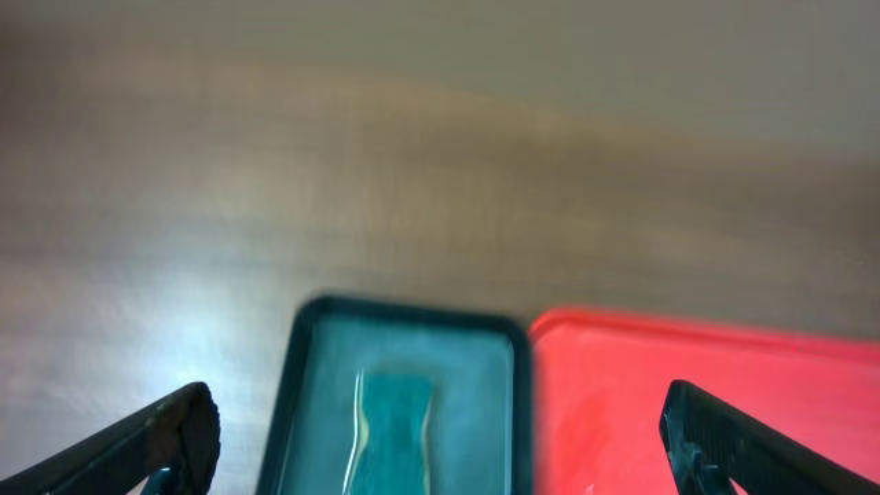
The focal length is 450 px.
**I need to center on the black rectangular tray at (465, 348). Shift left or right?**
right

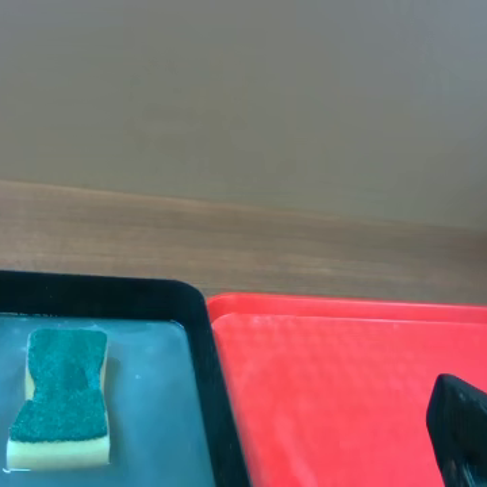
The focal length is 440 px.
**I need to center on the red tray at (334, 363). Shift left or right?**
right

